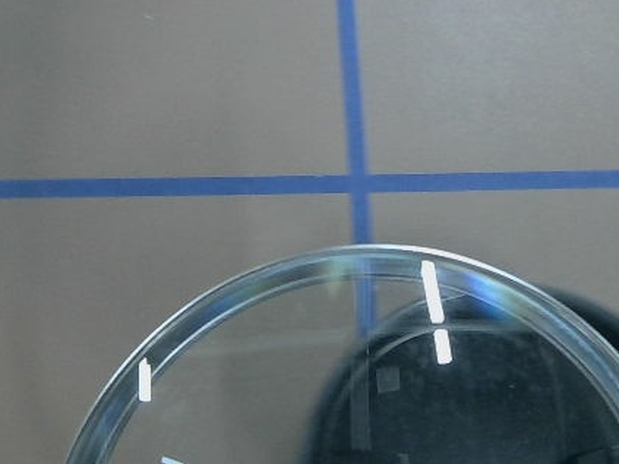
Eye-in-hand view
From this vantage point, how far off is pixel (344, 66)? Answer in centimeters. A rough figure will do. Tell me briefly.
38 cm from the camera.

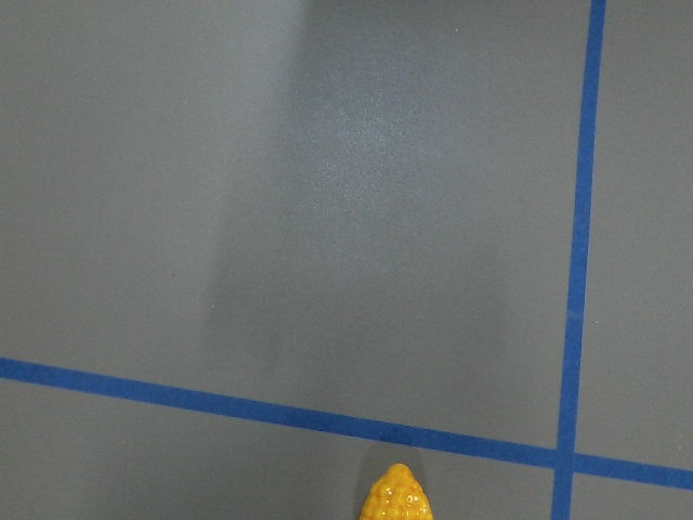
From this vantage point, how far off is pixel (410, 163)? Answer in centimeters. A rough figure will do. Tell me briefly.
29 cm from the camera.

